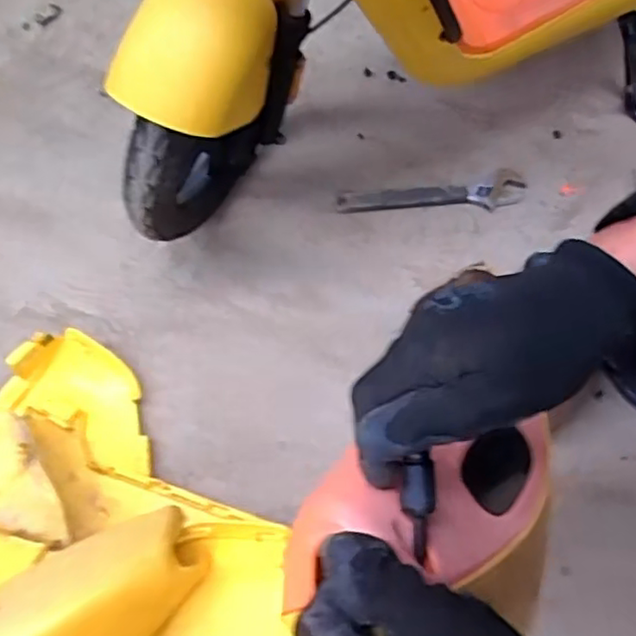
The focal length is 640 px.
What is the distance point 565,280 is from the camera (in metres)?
0.268

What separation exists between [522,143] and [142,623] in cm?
81.9

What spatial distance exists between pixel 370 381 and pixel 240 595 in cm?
45.6

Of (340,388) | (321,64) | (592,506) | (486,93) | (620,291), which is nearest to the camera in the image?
(620,291)

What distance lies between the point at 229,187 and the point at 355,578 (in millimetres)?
895

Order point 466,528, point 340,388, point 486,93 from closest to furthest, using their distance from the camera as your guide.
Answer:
point 466,528
point 340,388
point 486,93

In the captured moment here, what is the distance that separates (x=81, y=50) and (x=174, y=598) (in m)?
1.118

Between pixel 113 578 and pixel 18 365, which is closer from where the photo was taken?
pixel 113 578

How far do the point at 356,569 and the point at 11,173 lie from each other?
1133 millimetres

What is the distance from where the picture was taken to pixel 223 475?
84.6 centimetres

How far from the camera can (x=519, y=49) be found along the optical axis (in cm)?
81.0

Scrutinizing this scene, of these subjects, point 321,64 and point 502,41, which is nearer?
point 502,41

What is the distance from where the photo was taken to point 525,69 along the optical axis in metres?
0.977

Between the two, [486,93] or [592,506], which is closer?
[592,506]

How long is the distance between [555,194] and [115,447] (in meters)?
0.709

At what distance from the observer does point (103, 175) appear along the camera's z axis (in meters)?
1.141

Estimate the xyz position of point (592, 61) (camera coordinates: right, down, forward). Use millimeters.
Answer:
(461, -430, 973)

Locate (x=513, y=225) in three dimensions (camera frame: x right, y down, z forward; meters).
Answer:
(0.298, -0.141, 0.921)

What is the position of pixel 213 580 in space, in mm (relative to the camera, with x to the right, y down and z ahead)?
(-96, 258, 693)

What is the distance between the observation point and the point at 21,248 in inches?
43.88

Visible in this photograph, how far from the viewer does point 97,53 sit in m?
1.336

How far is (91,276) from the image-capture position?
1043 mm

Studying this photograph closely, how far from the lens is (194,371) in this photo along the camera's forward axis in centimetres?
94.1
